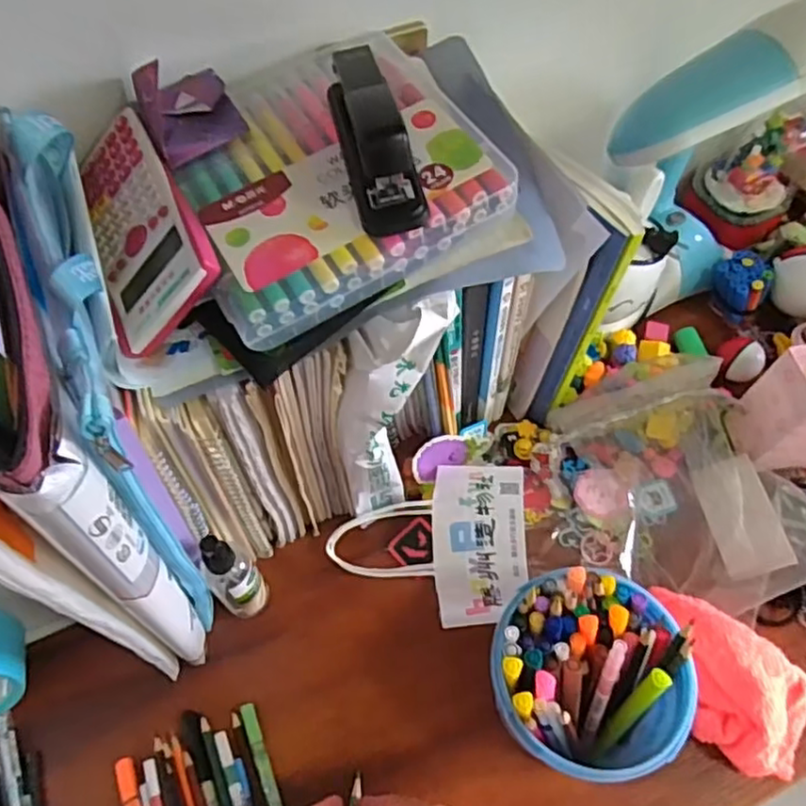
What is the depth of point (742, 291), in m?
0.691
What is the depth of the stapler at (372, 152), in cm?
38.3
